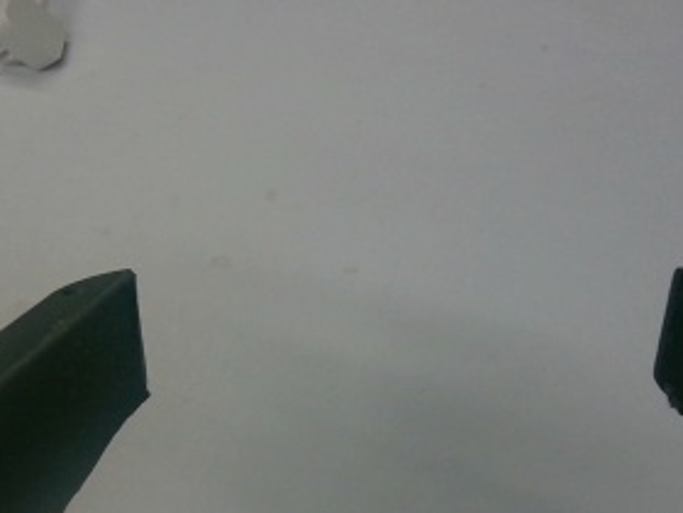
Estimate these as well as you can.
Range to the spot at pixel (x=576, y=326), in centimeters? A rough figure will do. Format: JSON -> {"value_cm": 21}
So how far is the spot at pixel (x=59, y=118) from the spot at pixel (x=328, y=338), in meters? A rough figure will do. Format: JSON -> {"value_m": 0.21}
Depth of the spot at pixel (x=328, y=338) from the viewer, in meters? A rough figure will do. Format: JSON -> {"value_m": 0.21}
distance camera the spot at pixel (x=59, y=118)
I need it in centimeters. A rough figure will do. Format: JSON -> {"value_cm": 30}
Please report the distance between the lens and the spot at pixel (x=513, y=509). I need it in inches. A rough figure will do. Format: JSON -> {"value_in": 7}
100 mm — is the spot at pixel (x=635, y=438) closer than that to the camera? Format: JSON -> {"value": false}
